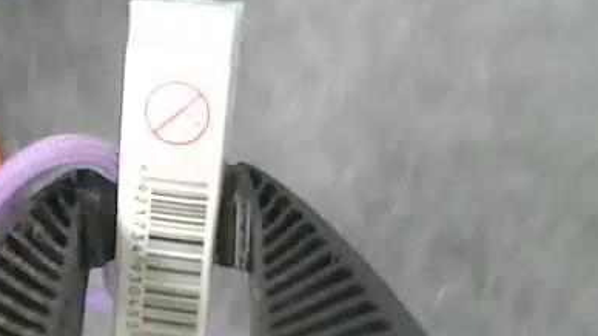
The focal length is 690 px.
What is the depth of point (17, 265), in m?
0.096
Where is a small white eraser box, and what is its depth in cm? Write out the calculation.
Pixel: (174, 161)
Opposite edges: (120, 179), (219, 190)
Apparent span = sqrt((219 - 120)^2 + (190 - 179)^2) = 100 px
Actual span ≈ 1.7 cm
Distance from the camera = focal length * actual span / apparent span = 690 * 1.7 / 100 = 11.7 cm
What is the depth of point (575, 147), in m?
0.290
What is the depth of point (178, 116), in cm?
11.1
